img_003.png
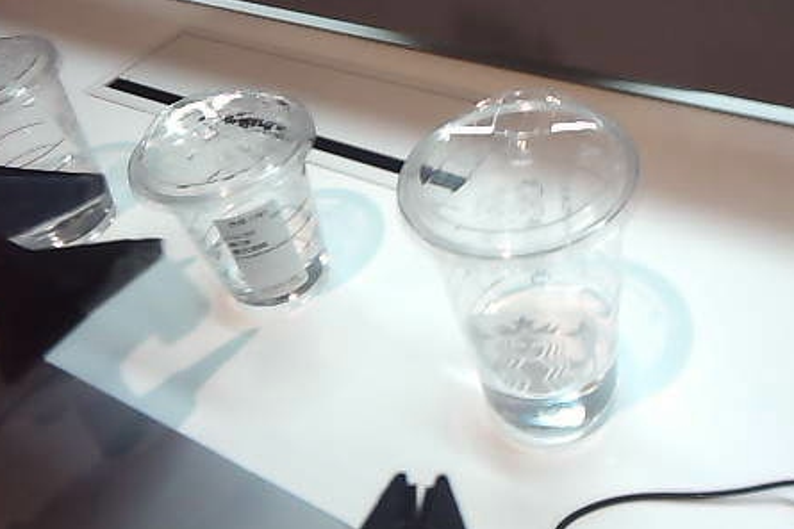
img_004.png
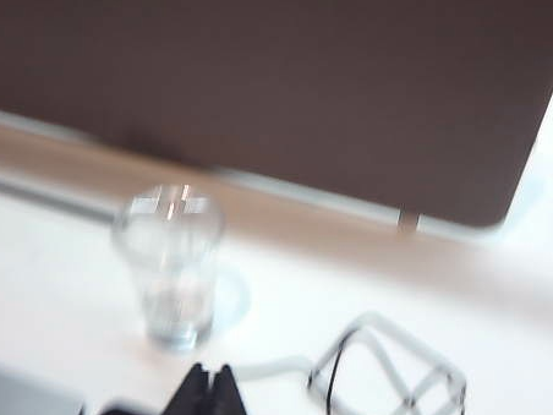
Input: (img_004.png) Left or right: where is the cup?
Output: Left
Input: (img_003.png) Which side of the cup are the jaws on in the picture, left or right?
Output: Left
